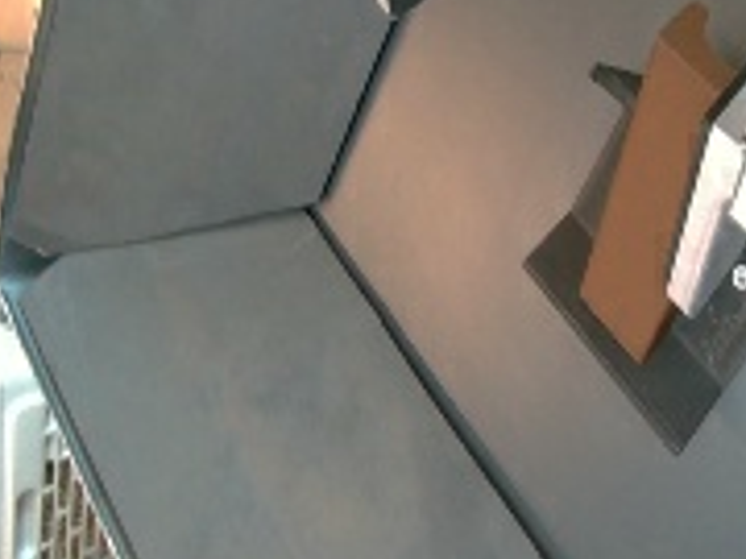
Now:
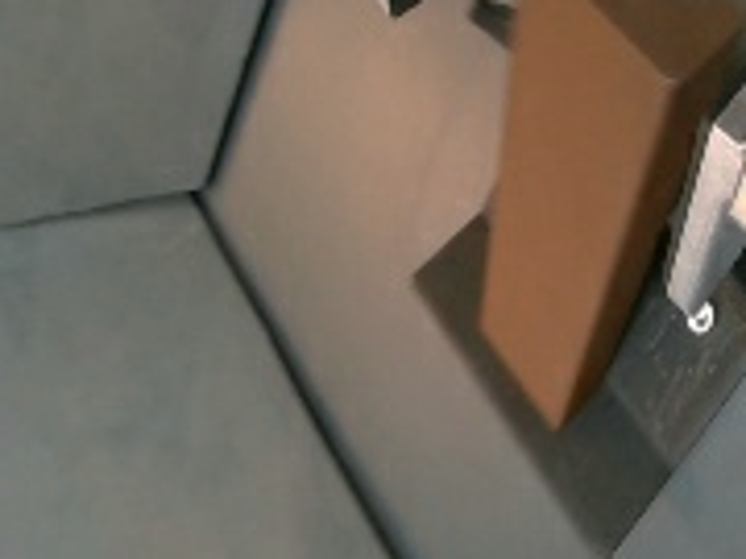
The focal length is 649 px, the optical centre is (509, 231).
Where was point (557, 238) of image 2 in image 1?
[659, 221]
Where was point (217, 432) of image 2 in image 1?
[346, 396]
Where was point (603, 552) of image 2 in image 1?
[676, 447]
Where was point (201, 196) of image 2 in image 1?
[313, 210]
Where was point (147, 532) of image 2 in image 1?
[296, 475]
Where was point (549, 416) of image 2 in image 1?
[634, 354]
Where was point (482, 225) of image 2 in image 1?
[573, 223]
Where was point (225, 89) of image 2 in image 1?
[343, 121]
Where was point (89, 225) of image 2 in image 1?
[221, 235]
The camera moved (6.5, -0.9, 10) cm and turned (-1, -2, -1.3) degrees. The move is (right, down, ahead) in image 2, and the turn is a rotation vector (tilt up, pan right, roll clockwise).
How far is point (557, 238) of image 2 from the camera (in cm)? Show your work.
Match in image 1: (659, 221)
Lens distortion: small
Corrected for the turn = (659, 221) rotated by (1, 2, 1.3) degrees = (683, 213)
Shift in x = 683 − 557 = 126 px
Pixels from centre = 683 − 509 = 174 px
Depth = (focal length × move right − pixels from centre × move ahead) / shift = (649 × 6.5 − 174 × 10) / 126 = (4218.5 − 1740) / 126 = 2478.5 / 126 = 19.7 cm
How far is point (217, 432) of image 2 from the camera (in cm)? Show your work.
Match in image 1: (346, 396)
Lens distortion: small, but non-square pixels can throw off triangulation
Estimated depth ≈ 37.1 cm
